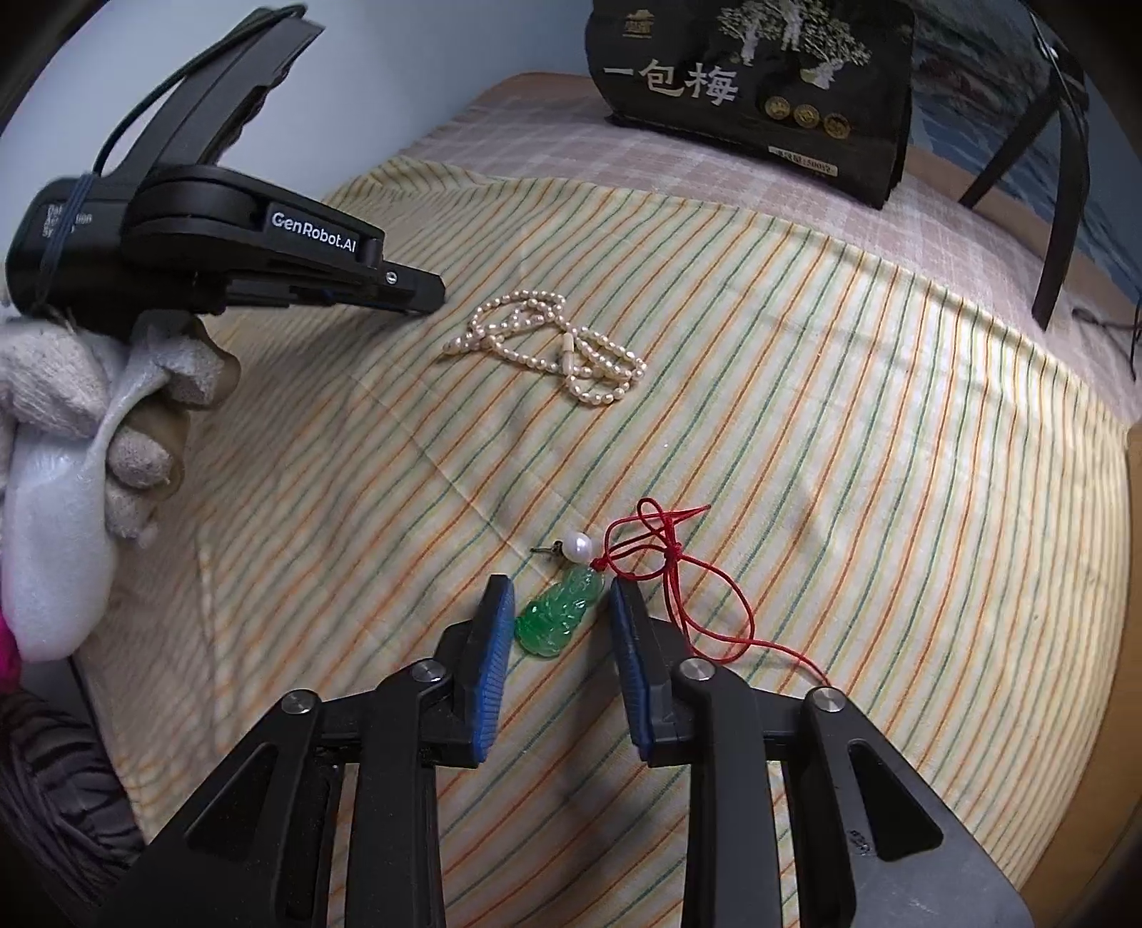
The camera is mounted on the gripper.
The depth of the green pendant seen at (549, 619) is 12 centimetres.
